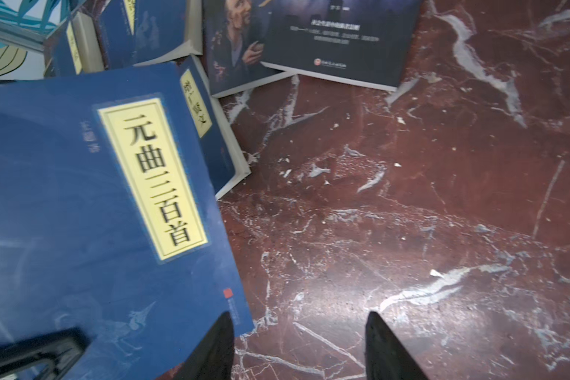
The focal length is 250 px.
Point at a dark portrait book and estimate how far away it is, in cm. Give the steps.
Pixel: (346, 9)
Edges: (274, 0), (413, 28)
Apparent size = √((413 - 274)² + (28 - 0)²) = 142 px
Physical size ≈ 14.5 cm
Distance from the camera = focal length · physical size / apparent size = 250 · 14.5 / 142 = 25.5 cm
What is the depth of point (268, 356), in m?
0.322
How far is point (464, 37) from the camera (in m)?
0.219
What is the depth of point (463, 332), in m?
0.225
